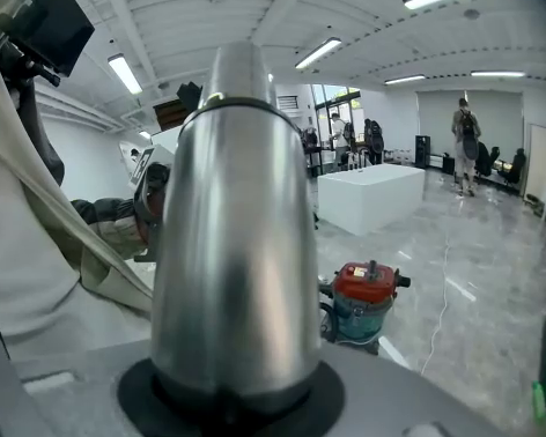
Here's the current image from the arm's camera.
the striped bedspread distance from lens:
Not in view
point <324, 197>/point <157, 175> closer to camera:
Point <157, 175>
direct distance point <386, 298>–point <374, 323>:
6.0 inches
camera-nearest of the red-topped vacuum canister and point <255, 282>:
Point <255, 282>
